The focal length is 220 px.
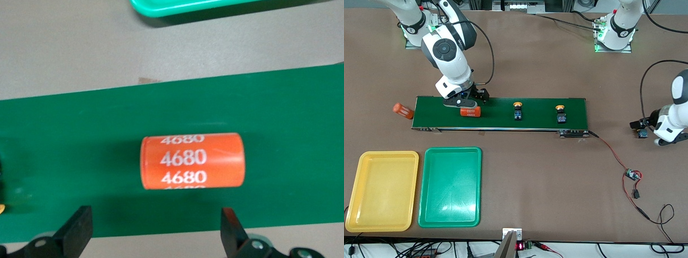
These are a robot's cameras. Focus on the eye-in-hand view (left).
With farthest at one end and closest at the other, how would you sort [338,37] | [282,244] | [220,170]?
[282,244] > [338,37] > [220,170]

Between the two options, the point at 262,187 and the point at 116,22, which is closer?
the point at 262,187

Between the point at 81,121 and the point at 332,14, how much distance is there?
0.301 m

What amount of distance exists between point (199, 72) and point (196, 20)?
0.199ft

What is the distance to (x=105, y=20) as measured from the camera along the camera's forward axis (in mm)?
267

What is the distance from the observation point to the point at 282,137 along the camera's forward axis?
20.1 centimetres

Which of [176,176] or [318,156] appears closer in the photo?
[176,176]

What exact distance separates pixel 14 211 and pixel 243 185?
9.15 inches

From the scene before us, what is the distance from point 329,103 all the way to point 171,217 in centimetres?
18.1

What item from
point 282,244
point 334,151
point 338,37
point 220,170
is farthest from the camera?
point 282,244

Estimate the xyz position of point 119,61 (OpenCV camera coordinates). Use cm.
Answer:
(-6.5, -8.3, 27.2)

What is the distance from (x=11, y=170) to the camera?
21.7cm

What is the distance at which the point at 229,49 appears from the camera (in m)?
0.262

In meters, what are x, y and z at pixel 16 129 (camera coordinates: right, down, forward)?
(-0.150, 0.001, 0.212)

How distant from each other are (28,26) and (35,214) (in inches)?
8.83

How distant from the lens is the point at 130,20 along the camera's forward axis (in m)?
0.265

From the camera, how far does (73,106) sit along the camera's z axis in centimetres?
20.7

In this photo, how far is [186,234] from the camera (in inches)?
11.57

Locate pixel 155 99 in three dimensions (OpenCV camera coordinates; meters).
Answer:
(-0.015, -0.027, 0.203)

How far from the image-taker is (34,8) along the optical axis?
27.1 centimetres

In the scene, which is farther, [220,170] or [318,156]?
[318,156]

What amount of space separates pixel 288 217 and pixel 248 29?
0.210 m

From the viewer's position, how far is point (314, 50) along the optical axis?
25.7 cm
